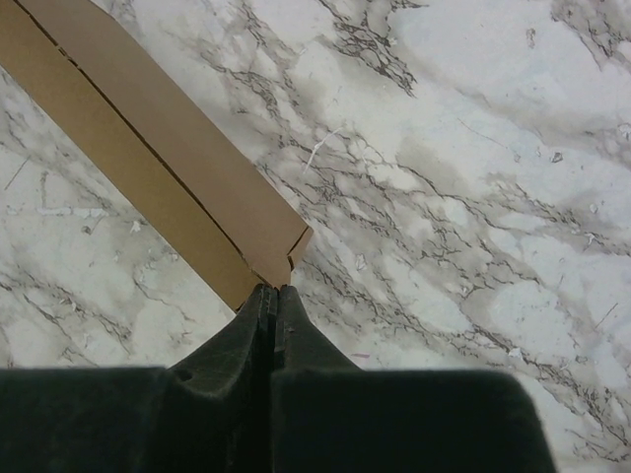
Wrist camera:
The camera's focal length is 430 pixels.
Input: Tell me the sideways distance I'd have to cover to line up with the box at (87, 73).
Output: 7.3 cm to the left
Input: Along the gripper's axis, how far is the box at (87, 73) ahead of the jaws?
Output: 7.1 cm
